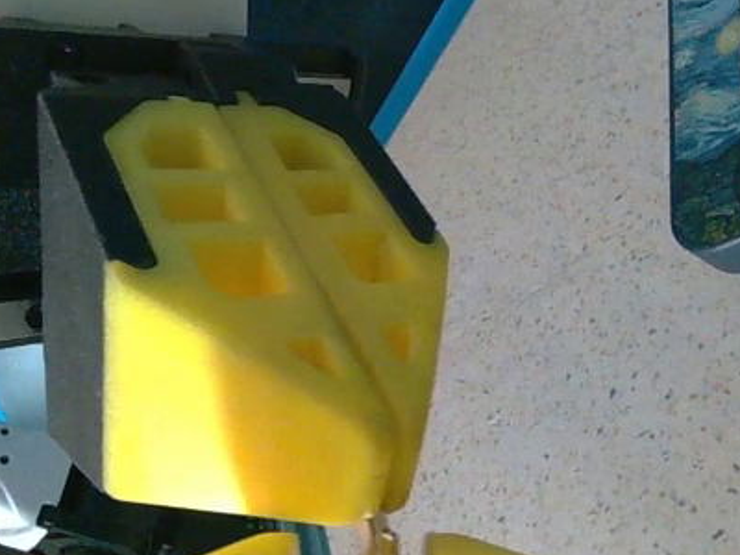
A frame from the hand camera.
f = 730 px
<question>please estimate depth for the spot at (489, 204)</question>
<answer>43.8 cm.</answer>
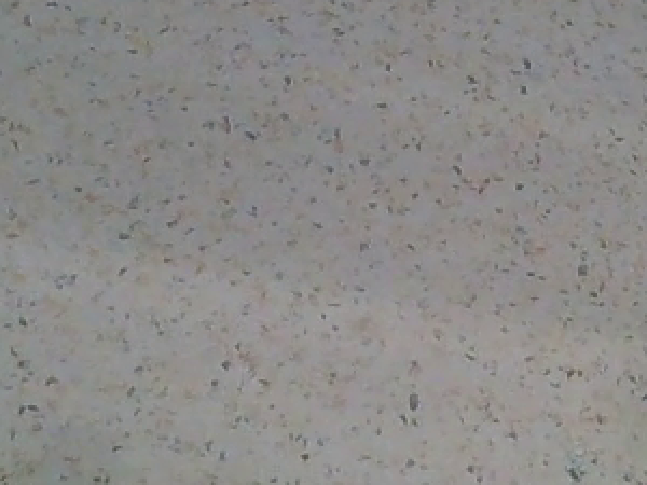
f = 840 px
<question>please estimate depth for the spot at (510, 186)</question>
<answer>31.4 cm.</answer>
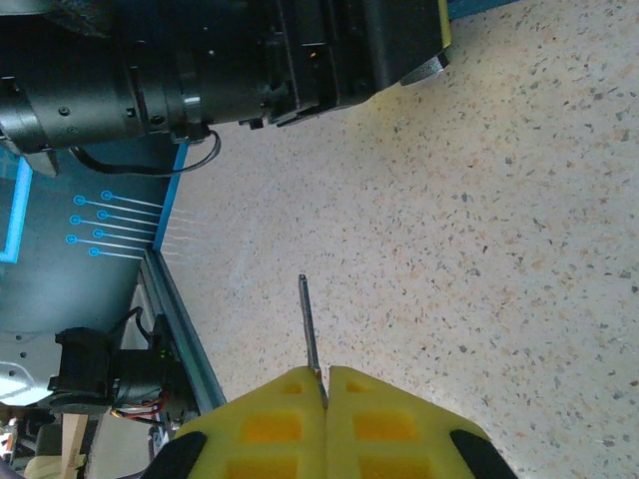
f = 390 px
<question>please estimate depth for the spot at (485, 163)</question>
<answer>19.1 cm.</answer>
